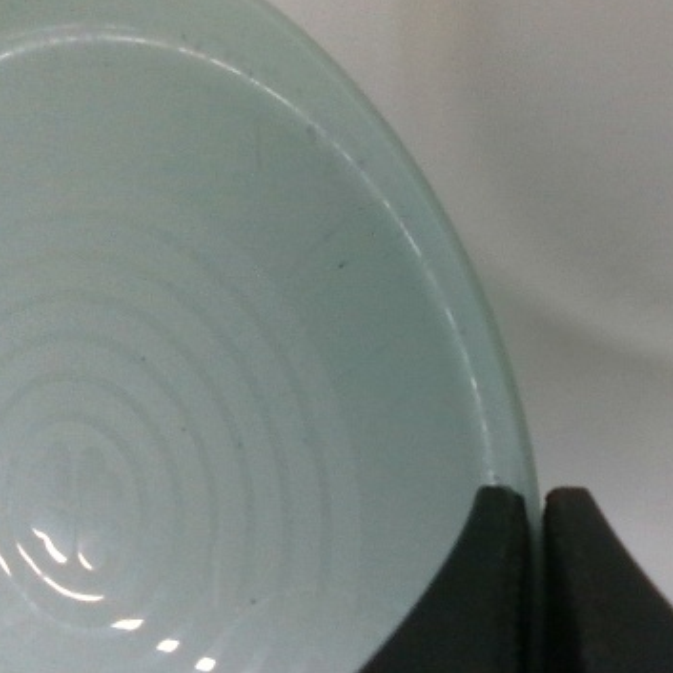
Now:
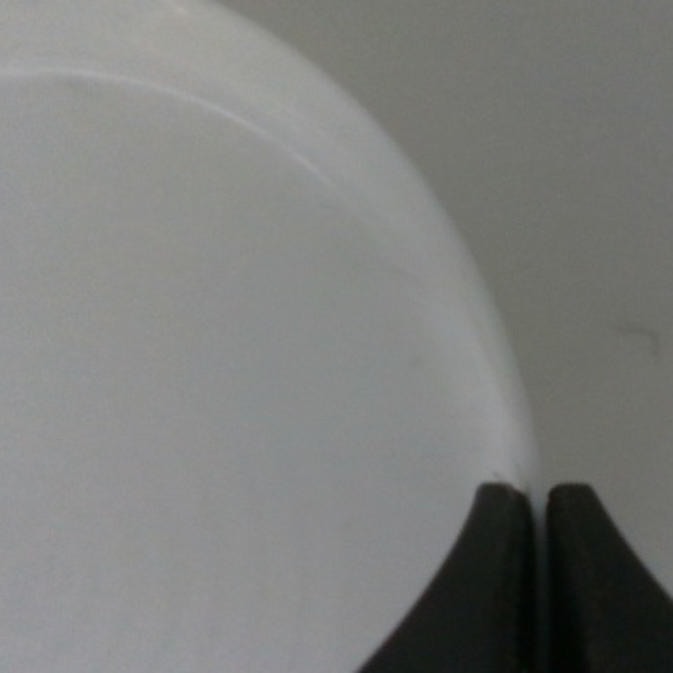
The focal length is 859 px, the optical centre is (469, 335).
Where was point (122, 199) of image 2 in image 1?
out of view
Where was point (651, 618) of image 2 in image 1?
on the gripper
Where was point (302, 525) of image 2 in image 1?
out of view
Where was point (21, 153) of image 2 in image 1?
out of view
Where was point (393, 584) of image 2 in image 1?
out of view
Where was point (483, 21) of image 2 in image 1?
out of view
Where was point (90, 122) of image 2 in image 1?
out of view
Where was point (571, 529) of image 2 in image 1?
on the gripper
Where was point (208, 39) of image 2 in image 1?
out of view
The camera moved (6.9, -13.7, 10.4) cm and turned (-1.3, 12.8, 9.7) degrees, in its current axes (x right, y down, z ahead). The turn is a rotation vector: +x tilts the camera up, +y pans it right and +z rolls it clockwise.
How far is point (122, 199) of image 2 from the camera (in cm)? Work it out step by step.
Match in image 1: out of view, so can't triangulate
Depth ≈ 14.9 cm
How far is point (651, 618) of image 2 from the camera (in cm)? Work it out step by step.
Match in image 1: it moves with the camera, so can't triangulate
Depth ≈ 8.3 cm
